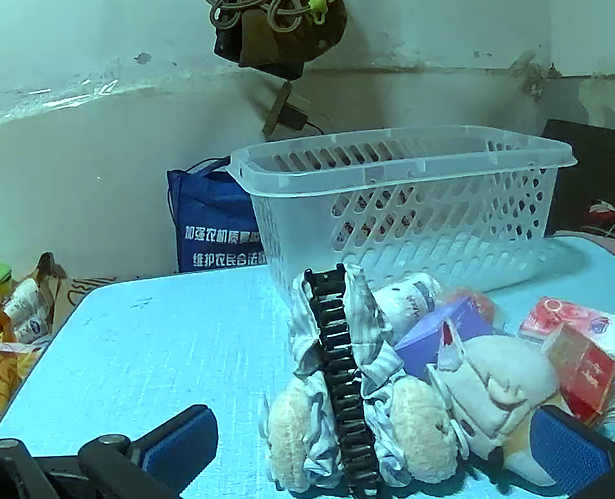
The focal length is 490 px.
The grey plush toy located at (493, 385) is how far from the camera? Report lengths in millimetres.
193 millimeters
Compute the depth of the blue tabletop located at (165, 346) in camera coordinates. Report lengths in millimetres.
382 millimeters
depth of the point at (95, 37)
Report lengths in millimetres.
1016 millimeters
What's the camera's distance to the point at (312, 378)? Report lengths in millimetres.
219 millimeters
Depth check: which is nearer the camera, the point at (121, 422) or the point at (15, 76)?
the point at (121, 422)
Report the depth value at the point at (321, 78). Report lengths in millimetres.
1199 millimeters
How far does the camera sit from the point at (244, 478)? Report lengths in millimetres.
238 millimeters
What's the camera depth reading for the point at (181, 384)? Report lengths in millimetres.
329 millimeters
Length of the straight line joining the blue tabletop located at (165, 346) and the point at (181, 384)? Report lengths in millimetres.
62 millimeters
